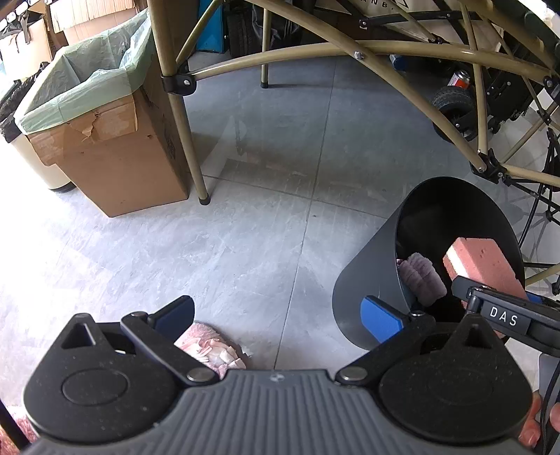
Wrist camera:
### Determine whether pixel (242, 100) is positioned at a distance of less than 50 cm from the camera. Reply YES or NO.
NO

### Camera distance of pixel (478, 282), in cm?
Close to 16.0 cm.

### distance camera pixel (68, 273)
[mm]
The camera is 454 mm from pixel (68, 273).

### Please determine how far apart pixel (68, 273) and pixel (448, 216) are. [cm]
Close to 75.2 cm.

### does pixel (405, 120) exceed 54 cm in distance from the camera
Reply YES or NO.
YES

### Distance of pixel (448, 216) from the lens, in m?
0.326 m or so.

